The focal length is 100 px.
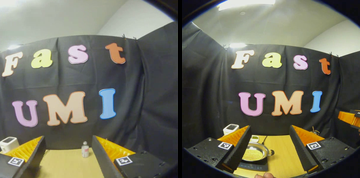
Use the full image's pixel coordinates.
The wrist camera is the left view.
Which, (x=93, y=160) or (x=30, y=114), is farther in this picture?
(x=30, y=114)

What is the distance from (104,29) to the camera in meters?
1.647

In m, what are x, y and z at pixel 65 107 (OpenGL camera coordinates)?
(-0.201, -0.184, -0.779)

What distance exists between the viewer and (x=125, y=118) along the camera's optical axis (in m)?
0.869

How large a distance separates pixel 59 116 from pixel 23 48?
3.023 feet

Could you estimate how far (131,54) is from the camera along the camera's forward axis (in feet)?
3.074

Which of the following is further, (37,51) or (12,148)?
(37,51)

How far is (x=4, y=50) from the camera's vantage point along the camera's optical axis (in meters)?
0.712

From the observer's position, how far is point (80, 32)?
1.760 meters

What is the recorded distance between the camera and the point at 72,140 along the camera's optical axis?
30.28 inches

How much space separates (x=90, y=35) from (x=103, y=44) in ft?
0.603

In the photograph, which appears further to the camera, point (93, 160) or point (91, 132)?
point (91, 132)

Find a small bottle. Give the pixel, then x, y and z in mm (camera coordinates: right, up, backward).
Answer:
(85,150), at (-2, -553, -611)

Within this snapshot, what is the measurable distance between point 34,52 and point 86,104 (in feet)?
2.581

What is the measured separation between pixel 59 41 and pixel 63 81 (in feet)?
1.655

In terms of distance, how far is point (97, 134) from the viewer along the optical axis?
0.817 meters

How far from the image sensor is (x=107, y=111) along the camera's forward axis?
0.848 metres

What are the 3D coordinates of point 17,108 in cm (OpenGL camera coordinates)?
(-65.9, -19.9, -67.9)
